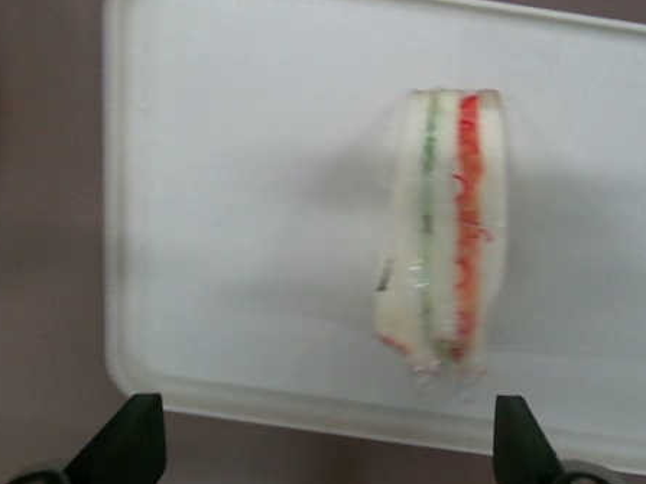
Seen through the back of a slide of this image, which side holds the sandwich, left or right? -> left
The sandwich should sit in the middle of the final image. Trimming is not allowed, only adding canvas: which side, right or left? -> right
